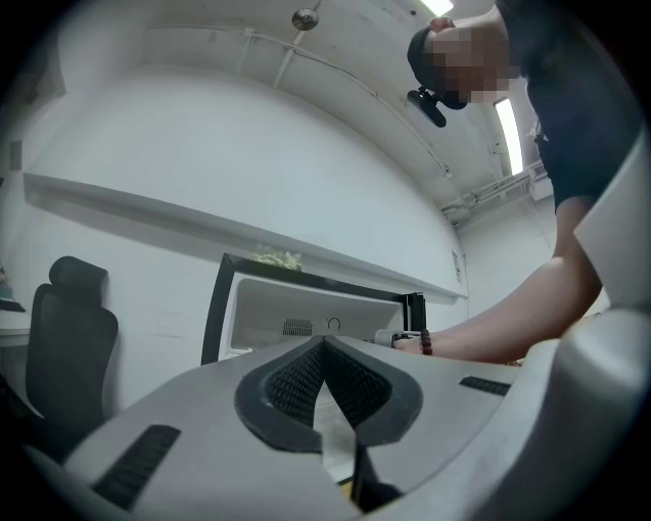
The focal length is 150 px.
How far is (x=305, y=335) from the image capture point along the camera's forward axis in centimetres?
43.3

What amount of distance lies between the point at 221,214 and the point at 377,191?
4.065 feet

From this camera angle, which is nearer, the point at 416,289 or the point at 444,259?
the point at 416,289

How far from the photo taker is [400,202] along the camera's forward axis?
4.854 ft

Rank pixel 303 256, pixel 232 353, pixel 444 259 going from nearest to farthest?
pixel 232 353
pixel 303 256
pixel 444 259

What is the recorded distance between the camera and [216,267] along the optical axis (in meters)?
0.619

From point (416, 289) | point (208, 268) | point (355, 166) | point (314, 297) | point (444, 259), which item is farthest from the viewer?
point (444, 259)

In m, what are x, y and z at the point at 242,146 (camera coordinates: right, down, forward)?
(-0.483, -0.667, 0.717)

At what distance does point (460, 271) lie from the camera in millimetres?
2190

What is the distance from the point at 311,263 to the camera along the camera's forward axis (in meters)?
0.879

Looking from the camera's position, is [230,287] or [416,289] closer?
[230,287]

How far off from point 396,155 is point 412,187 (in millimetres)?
494

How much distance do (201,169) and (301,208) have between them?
557 mm

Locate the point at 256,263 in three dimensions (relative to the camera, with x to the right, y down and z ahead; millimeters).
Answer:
(-101, 4, 214)

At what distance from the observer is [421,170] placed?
186.2cm

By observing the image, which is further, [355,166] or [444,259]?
[444,259]

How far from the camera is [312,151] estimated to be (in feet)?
3.271

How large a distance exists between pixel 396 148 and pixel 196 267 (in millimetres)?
2375

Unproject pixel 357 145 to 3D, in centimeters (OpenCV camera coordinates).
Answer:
(33.6, -122.3, 140.0)

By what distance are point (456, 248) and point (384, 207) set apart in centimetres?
221.2

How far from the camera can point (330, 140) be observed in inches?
46.20

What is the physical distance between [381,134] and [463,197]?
1.912 metres

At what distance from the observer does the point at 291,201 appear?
781 millimetres
